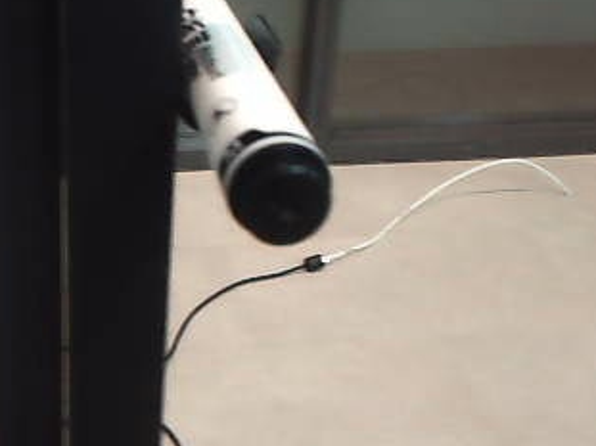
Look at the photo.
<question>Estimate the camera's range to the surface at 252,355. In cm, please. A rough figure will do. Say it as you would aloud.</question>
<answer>one hundred forty-five centimetres</answer>
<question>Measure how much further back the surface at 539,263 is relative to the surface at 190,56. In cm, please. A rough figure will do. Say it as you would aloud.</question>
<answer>one hundred fifty-nine centimetres</answer>
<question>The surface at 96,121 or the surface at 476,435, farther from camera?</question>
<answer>the surface at 476,435</answer>
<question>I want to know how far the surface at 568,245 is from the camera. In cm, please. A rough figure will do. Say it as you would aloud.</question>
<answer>one hundred eighty centimetres</answer>
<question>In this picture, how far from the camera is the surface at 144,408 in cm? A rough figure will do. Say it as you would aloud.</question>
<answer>nineteen centimetres</answer>
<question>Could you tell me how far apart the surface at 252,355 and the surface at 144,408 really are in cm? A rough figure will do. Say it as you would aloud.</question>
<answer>one hundred twenty-seven centimetres</answer>
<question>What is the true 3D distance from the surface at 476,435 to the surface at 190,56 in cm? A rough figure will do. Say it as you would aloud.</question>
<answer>one hundred twenty-nine centimetres</answer>
